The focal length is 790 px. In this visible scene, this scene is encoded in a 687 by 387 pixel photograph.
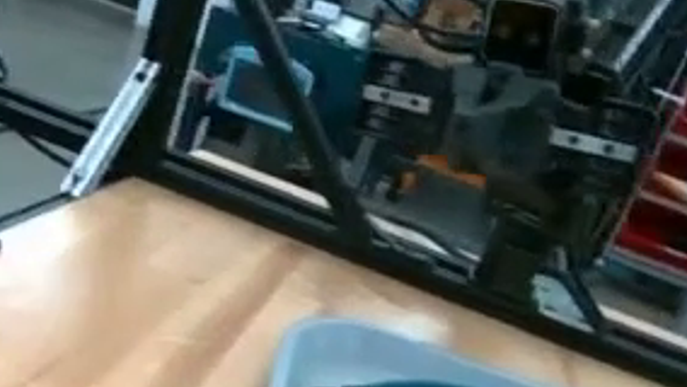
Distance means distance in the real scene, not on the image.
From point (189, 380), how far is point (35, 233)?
0.190 meters

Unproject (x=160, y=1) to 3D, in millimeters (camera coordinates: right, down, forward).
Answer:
(-159, -165, 691)

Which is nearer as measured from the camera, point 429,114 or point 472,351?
point 429,114

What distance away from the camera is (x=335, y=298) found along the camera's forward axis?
616 mm

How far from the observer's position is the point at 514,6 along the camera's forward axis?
20.17 inches

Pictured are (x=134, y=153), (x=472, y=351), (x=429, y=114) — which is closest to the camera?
(x=429, y=114)

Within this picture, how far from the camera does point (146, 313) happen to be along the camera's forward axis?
1.580 ft

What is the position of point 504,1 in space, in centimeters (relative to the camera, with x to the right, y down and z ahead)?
(9.6, -11.6, 51.2)

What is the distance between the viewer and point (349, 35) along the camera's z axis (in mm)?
2448

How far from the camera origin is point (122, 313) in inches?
18.49

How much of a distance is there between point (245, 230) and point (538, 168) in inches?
11.41

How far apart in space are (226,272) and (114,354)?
17.4 cm

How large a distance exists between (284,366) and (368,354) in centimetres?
10.4

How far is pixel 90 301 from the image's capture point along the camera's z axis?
0.470m

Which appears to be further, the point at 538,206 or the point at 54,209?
the point at 538,206

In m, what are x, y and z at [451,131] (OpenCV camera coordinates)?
(0.059, -0.033, 0.459)

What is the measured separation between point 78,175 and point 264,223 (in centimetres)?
17.2

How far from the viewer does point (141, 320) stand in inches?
18.44

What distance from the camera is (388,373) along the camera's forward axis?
521 mm

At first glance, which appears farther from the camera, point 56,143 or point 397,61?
point 56,143

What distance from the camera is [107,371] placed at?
40.1 centimetres

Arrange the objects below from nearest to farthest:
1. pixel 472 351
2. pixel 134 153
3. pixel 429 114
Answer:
pixel 429 114, pixel 472 351, pixel 134 153

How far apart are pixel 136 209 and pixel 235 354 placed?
8.94 inches
